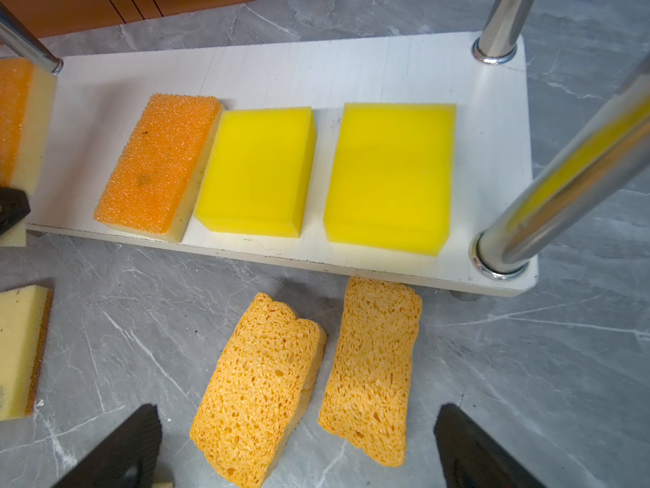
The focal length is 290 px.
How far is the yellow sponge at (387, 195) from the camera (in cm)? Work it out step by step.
Physical size ≈ 8.8 cm
Opposite edges: (385, 247), (392, 104)
Size in pixels = sqrt((392 - 385)^2 + (247 - 104)^2) = 143 px
Distance from the camera = focal length * physical size / size in pixels = 290 * 8.8 / 143 = 17.8 cm
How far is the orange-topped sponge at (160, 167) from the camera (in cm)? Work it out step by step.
Physical size ≈ 11.6 cm
Opposite edges: (135, 233), (188, 96)
Size in pixels = sqrt((188 - 135)^2 + (233 - 96)^2) = 147 px
Distance from the camera = focal length * physical size / size in pixels = 290 * 11.6 / 147 = 22.9 cm
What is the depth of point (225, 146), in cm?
21.3
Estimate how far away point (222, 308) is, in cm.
26.8
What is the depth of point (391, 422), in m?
0.19
